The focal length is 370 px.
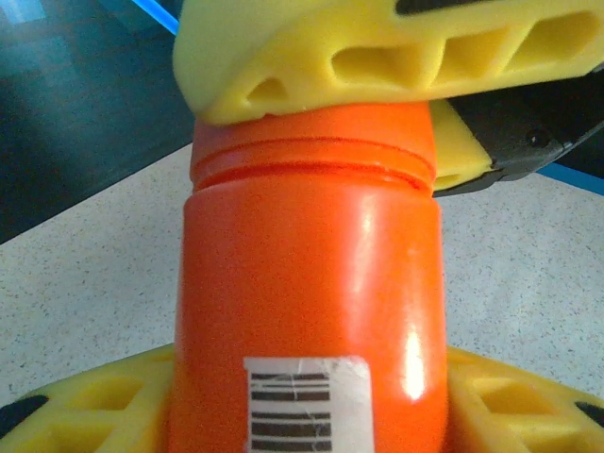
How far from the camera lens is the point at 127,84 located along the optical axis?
1.524 ft

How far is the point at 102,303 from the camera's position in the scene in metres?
0.365

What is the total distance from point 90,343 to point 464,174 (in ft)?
1.162

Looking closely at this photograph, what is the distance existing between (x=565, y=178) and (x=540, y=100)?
557mm

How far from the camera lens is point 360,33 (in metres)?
0.043

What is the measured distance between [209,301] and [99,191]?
0.511 m

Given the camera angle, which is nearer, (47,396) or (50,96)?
(47,396)

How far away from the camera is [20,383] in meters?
0.306

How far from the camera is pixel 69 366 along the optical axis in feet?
1.041

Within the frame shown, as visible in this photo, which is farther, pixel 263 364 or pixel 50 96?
pixel 50 96

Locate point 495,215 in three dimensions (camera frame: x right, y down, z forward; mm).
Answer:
(252, -13, 475)

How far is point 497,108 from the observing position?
10.3 cm

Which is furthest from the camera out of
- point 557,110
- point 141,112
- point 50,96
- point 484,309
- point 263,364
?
point 141,112

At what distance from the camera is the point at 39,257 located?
407 millimetres

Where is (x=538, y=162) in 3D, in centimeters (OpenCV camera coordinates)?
(6.7, -1.8, 10.4)

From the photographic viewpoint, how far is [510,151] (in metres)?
0.101

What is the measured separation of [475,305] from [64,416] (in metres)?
0.385

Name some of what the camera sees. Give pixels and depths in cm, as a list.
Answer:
- barcode label (304, 401): 5.0 cm
- bottle (311, 284): 5.1 cm
